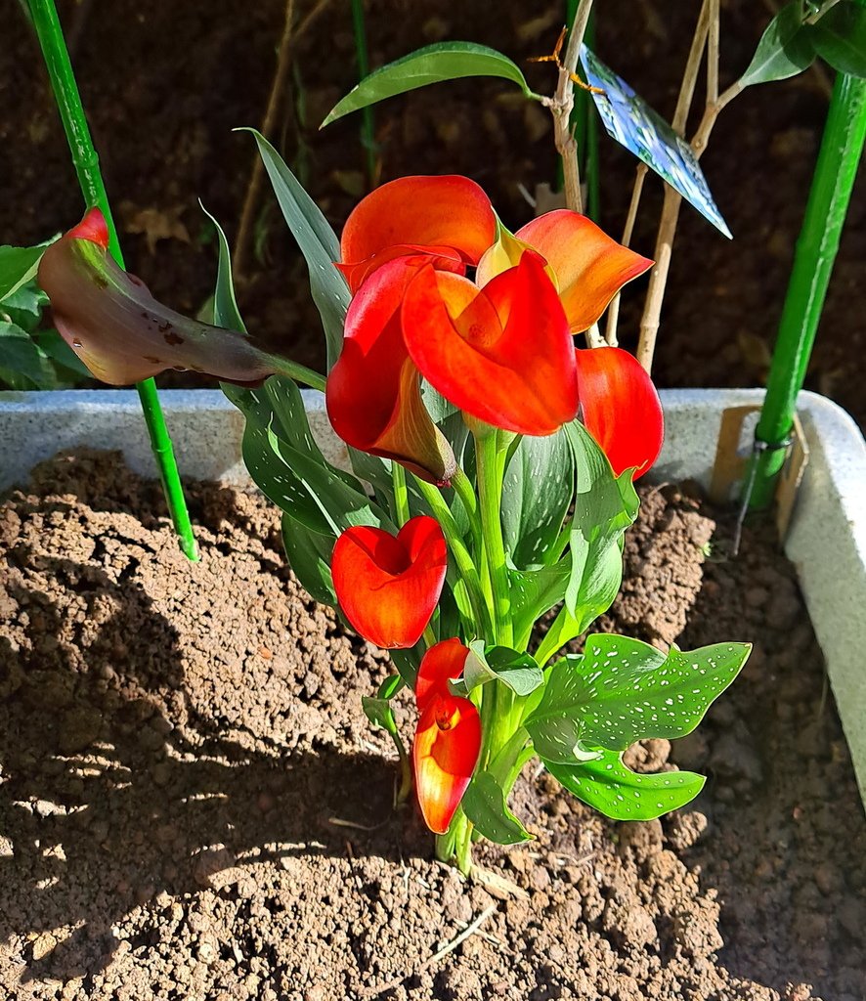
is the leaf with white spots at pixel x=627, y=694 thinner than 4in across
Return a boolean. True
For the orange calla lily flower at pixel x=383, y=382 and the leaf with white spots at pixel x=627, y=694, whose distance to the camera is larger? leaf with white spots
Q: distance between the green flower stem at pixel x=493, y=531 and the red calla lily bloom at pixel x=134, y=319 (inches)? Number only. 7.7
